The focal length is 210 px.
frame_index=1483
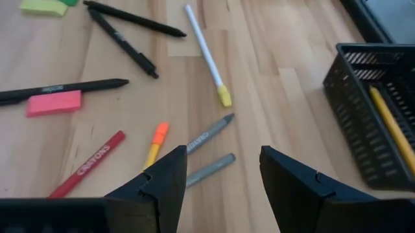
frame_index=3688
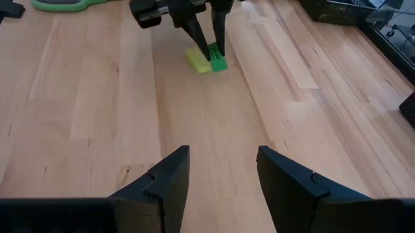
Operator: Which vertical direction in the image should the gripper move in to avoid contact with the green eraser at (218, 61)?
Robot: Down.
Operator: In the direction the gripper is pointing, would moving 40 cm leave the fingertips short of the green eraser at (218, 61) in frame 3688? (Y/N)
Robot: N.
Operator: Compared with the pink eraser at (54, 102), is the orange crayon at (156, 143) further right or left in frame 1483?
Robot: Right.
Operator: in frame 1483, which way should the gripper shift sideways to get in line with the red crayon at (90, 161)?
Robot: Left.
